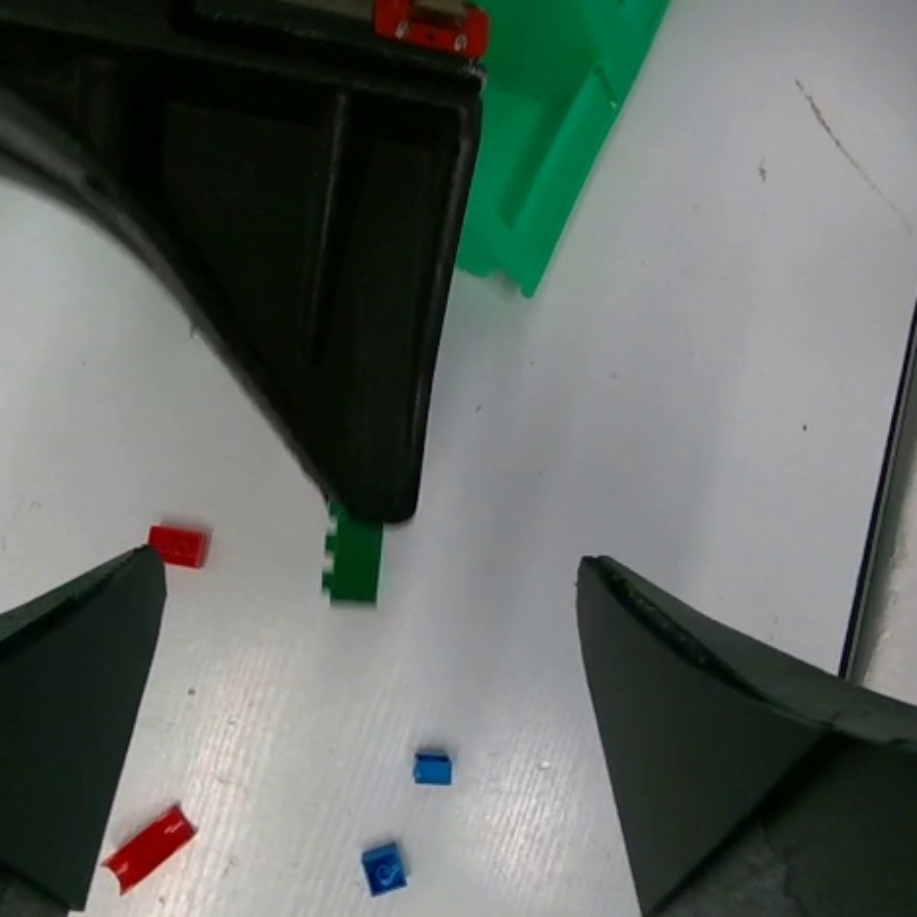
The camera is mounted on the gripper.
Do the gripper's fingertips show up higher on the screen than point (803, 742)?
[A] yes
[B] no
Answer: A
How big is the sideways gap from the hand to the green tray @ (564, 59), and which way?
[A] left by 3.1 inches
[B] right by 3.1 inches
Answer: B
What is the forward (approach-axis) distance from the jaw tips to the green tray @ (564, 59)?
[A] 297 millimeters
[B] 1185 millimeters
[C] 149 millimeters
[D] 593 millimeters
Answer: A
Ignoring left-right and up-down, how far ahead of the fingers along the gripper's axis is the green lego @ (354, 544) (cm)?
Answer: 0.8 centimeters
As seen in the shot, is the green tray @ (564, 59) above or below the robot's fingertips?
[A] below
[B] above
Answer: B
